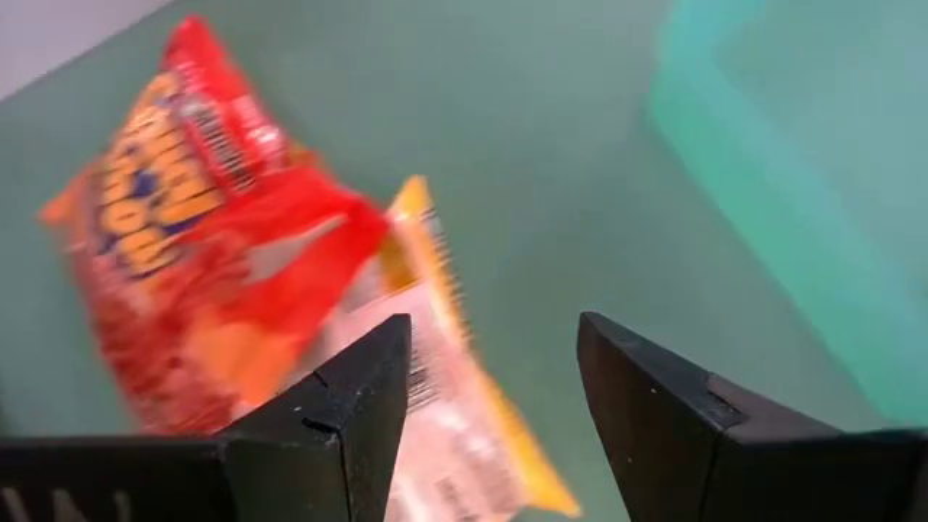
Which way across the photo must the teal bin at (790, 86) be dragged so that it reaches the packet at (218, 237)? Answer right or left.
left

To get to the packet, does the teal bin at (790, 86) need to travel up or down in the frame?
down

